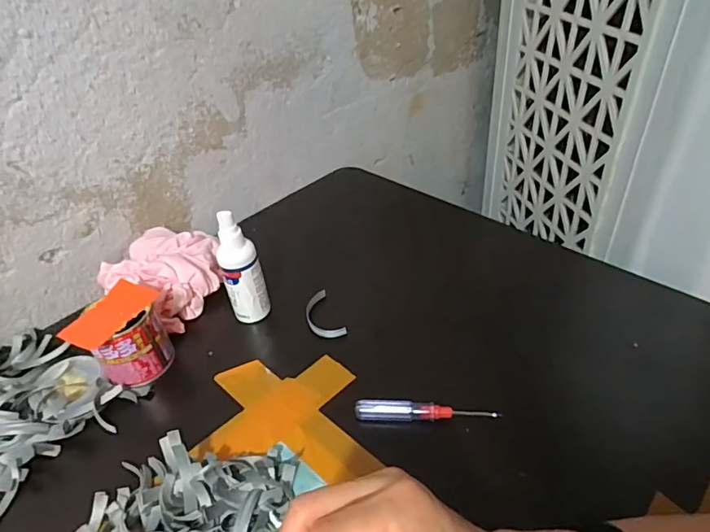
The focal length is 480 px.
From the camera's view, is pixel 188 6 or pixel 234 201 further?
pixel 234 201

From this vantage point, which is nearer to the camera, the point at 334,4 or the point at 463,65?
the point at 334,4

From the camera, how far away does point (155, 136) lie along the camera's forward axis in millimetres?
550

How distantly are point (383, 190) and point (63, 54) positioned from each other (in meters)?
0.429

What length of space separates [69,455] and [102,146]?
1.018 ft

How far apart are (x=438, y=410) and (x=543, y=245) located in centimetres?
31.6

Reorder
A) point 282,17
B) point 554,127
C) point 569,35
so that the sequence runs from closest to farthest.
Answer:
point 282,17
point 569,35
point 554,127

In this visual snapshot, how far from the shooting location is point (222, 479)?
36.0 centimetres

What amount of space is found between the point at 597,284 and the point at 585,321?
50 mm

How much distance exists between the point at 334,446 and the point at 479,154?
842 mm

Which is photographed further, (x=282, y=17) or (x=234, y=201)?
(x=234, y=201)

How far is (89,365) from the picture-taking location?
0.477 m

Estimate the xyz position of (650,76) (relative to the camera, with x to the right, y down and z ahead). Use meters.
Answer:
(0.339, -0.217, 0.549)

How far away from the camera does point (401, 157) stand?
2.974 ft

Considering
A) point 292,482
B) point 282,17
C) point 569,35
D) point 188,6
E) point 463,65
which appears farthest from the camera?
point 463,65

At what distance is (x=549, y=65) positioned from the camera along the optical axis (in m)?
0.720

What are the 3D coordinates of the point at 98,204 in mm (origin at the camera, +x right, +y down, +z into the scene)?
(-286, -69, 533)

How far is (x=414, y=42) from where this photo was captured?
2.628 feet

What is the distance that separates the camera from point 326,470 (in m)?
0.383

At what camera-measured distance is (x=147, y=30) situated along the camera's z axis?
499 millimetres

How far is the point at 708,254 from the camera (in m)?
0.578

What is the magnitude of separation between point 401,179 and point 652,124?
44.3 cm

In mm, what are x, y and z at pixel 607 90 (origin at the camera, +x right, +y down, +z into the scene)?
(328, -228, 622)
